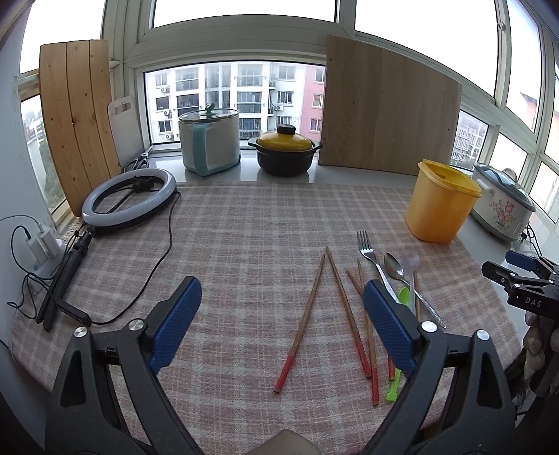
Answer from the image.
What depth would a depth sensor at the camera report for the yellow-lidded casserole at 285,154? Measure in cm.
50.9 cm
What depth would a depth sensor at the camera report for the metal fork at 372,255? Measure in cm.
35.3 cm
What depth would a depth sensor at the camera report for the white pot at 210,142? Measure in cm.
48.4 cm
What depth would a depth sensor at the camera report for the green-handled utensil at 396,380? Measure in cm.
18.5 cm
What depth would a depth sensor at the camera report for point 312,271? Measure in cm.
32.6 cm
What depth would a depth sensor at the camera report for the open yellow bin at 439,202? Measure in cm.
32.6 cm
